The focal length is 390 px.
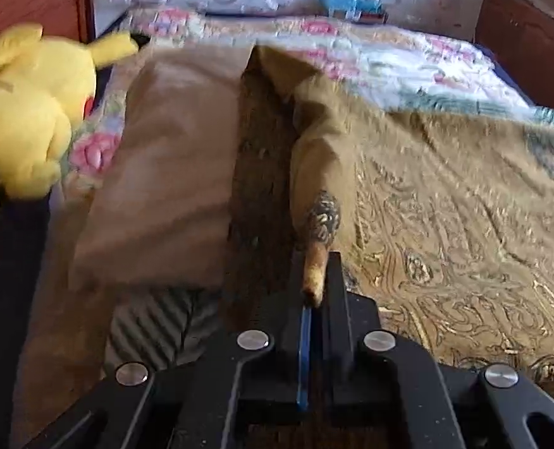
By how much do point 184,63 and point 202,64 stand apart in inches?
0.70

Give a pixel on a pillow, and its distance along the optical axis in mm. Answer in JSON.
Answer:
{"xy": [174, 173], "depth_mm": 238}

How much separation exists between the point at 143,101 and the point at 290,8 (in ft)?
6.049

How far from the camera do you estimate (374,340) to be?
0.080 meters

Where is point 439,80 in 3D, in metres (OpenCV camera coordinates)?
(0.504, -0.442, 1.090)

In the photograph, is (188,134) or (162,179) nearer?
(162,179)

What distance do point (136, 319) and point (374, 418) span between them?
153 mm

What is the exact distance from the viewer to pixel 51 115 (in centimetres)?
48.3

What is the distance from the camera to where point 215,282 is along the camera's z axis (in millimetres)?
204

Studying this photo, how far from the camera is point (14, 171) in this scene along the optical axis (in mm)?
413

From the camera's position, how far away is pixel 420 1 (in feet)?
5.875

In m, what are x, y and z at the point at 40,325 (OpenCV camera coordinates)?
(-0.288, 0.131, 0.404)

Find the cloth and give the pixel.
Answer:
(516, 225)

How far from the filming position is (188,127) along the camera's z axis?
265 millimetres

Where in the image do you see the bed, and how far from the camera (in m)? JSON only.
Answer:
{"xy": [427, 67], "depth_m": 1.150}

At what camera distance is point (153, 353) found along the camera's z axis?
0.182 metres

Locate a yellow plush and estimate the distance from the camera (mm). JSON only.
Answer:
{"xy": [10, 117], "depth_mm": 407}

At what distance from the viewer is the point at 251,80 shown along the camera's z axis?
300 millimetres

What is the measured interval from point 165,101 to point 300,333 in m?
0.252

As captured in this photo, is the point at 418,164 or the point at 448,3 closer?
the point at 418,164

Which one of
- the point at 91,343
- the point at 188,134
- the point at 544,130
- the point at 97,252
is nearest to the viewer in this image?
the point at 97,252
